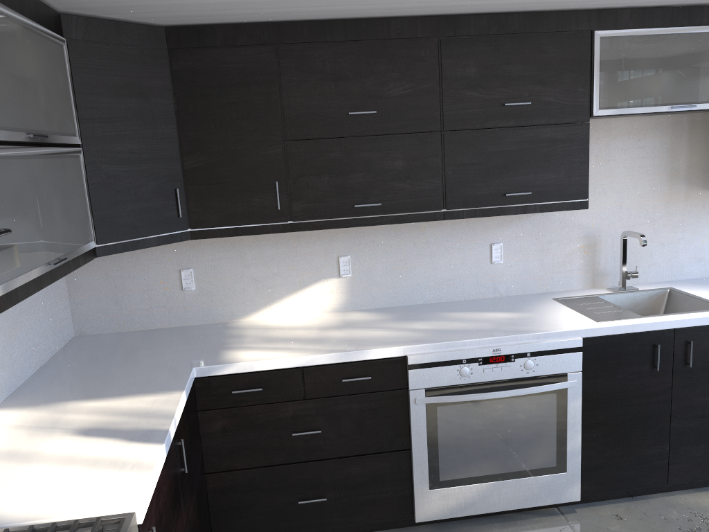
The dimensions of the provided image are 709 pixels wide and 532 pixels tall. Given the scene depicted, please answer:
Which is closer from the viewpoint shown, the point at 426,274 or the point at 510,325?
the point at 510,325

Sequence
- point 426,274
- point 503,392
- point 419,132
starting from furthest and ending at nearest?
1. point 426,274
2. point 419,132
3. point 503,392

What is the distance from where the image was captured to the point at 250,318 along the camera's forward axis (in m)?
3.20

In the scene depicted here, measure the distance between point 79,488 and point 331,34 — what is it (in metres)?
2.02

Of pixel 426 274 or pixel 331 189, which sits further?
pixel 426 274

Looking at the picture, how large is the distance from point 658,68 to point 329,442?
7.53ft

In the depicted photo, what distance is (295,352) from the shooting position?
8.63ft

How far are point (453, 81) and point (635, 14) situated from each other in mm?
900

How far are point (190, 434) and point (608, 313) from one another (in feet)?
6.46

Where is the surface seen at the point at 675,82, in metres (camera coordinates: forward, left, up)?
(2.90, -1.51, 0.91)

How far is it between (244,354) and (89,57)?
1.32 metres

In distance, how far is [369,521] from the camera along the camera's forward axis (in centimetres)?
277

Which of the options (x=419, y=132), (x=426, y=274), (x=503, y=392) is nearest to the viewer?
(x=503, y=392)

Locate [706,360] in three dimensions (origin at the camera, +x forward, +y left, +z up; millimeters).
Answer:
(2829, -1623, -392)

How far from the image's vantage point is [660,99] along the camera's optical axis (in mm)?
2905

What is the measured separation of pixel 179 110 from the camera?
265 centimetres

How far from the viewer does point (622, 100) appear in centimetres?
288

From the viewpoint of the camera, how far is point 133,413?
2.11 m

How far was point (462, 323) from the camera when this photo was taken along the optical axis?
9.54 ft

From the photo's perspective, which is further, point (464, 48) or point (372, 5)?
point (464, 48)

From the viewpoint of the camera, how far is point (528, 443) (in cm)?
277

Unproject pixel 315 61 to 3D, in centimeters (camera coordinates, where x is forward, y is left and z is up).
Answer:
(268, 17, 93)

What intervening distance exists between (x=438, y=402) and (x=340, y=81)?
1.47 meters
